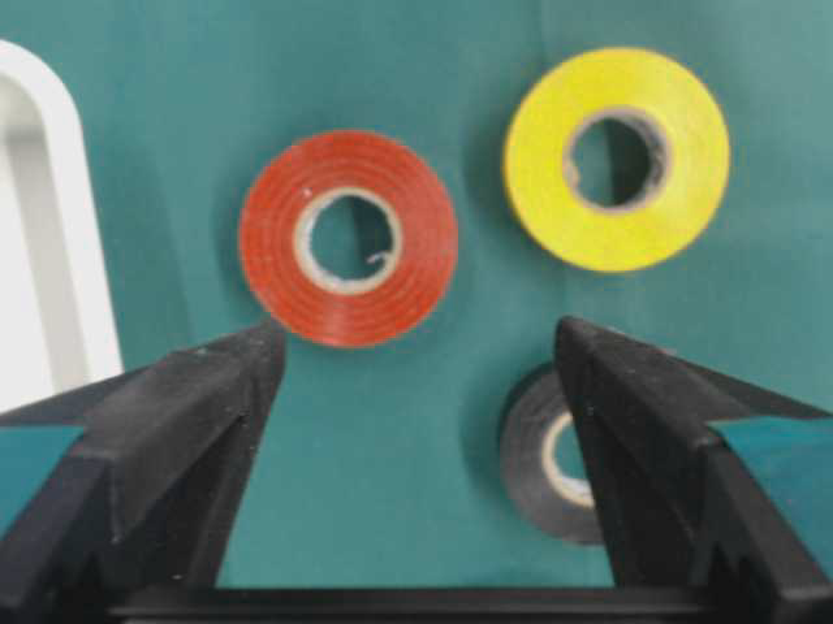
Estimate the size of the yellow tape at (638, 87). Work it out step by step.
True size ~ 7.6 cm
Edge pixels: (537, 240), (698, 79)
Size in the image = sqrt((698 - 537)**2 + (240 - 79)**2) = 228 px
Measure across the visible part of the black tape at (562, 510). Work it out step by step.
True size ~ 5.6 cm
Edge pixels: (519, 384), (559, 537)
Size in the image = sqrt((559 - 519)**2 + (537 - 384)**2) = 158 px
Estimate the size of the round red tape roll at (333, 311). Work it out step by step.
True size ~ 7.4 cm
Edge pixels: (348, 130), (348, 346)
Size in the image = 346 - 130 = 216 px
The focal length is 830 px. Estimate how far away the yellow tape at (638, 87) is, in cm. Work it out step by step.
Distance = focal length * true size / size in the image = 830 * 7.6 / 228 = 27.7 cm
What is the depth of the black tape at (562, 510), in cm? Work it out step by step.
Distance = focal length * true size / size in the image = 830 * 5.6 / 158 = 29.4 cm
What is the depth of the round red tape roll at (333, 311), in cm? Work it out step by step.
Distance = focal length * true size / size in the image = 830 * 7.4 / 216 = 28.4 cm
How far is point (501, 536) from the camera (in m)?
0.314
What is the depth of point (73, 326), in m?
0.308
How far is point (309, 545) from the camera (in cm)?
31.6
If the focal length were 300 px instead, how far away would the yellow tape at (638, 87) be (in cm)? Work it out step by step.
Distance = focal length * true size / size in the image = 300 * 7.6 / 228 = 10.0 cm
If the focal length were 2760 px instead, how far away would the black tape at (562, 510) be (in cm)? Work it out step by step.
Distance = focal length * true size / size in the image = 2760 * 5.6 / 158 = 97.8 cm
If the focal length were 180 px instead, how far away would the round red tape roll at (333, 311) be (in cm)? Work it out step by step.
Distance = focal length * true size / size in the image = 180 * 7.4 / 216 = 6.2 cm
